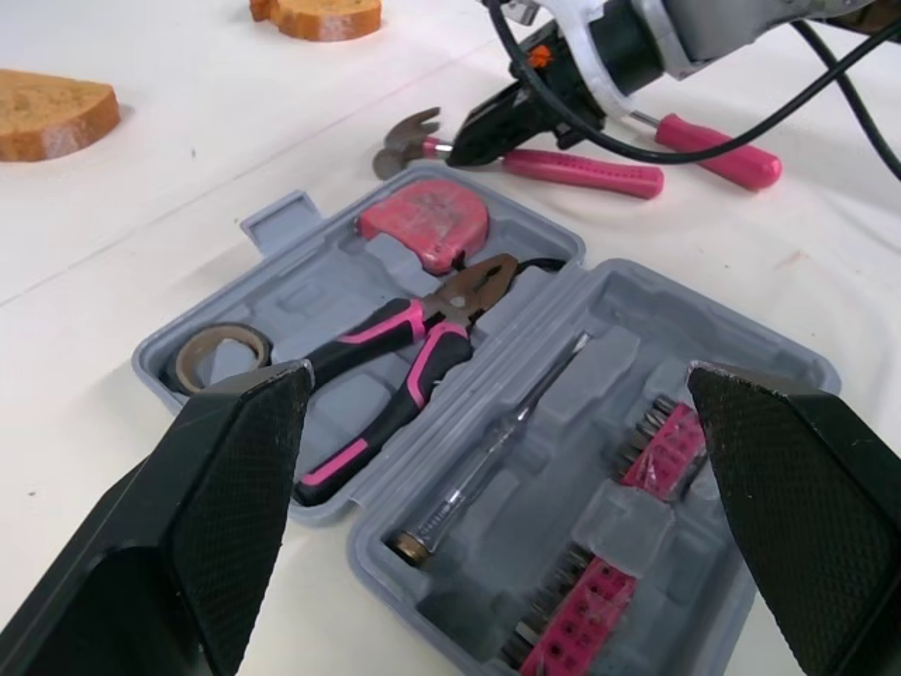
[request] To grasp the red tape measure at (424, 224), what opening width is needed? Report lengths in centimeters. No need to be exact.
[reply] My estimate is 6 centimeters.
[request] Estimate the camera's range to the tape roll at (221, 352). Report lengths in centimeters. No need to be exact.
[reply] Depth: 25 centimeters.
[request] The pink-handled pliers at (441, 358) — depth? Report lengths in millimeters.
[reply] It's 244 millimeters away.
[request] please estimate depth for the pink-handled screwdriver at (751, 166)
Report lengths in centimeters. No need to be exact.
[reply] Close to 36 centimeters.
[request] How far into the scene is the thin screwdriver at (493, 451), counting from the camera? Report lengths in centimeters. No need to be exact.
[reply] The depth is 22 centimeters.
